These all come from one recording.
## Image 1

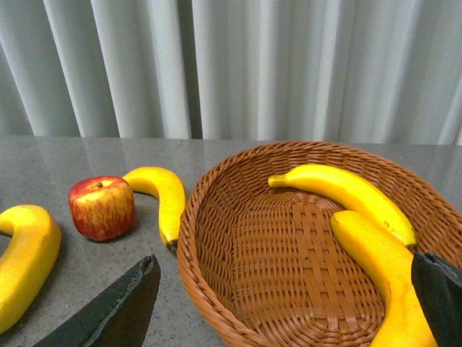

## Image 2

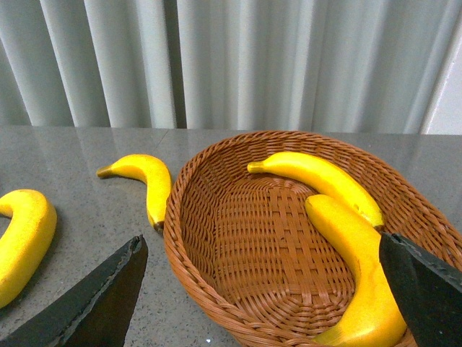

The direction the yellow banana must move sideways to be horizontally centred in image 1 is right.
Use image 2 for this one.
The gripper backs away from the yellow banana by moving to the left.
